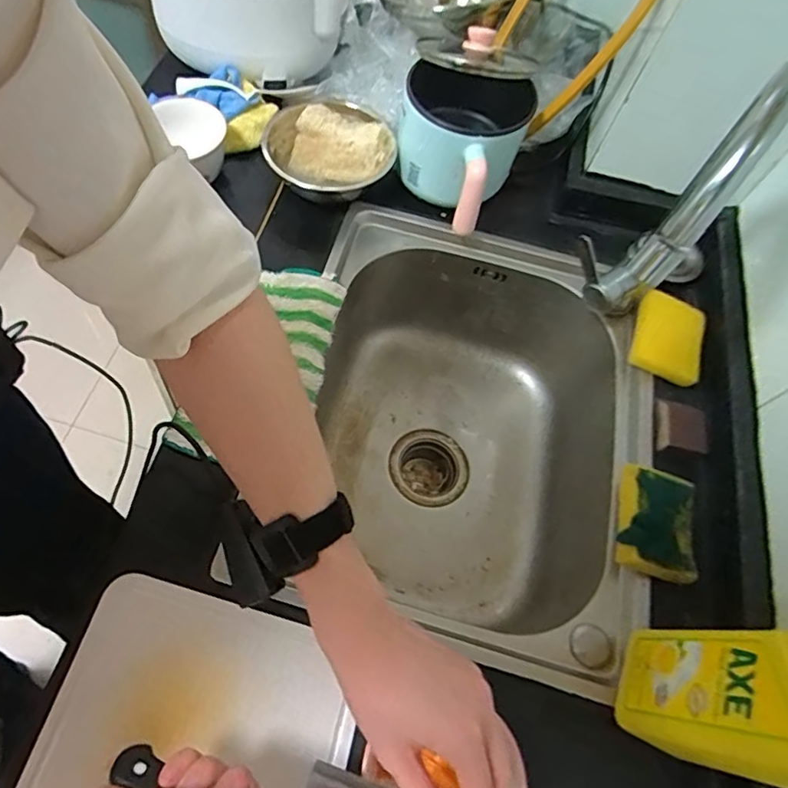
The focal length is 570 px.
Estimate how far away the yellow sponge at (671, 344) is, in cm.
65.6
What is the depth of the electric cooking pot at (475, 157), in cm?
70.3
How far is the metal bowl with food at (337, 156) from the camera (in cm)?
74.4
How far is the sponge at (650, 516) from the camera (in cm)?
54.0
